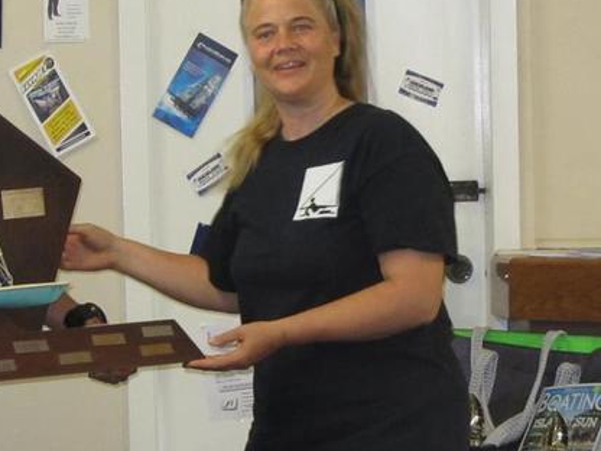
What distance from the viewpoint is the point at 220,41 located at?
3722 millimetres

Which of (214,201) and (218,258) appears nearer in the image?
(218,258)

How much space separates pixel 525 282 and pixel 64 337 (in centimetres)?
142

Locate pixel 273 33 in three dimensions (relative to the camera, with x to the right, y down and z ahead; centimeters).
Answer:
(-4, -27, 224)

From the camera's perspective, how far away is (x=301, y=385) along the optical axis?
7.09ft

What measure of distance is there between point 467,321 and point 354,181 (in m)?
1.69

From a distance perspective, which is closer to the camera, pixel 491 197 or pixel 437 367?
pixel 437 367

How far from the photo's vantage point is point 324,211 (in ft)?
7.07

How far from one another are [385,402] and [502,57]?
5.91ft

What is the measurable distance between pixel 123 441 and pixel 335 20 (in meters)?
1.61

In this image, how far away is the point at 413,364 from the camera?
6.98ft

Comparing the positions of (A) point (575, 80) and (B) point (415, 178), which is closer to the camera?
(B) point (415, 178)

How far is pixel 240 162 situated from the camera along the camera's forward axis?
2.35m

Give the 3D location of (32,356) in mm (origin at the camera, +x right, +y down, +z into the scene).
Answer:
(-365, 178, 2119)

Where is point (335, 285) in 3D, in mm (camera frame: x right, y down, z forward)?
(48, 82, 2148)

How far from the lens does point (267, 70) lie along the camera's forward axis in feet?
7.36

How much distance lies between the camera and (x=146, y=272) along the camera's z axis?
250 cm

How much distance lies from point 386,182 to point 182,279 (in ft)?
1.62

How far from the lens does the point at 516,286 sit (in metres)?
3.36

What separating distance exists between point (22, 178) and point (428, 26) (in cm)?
169

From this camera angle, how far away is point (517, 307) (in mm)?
3355
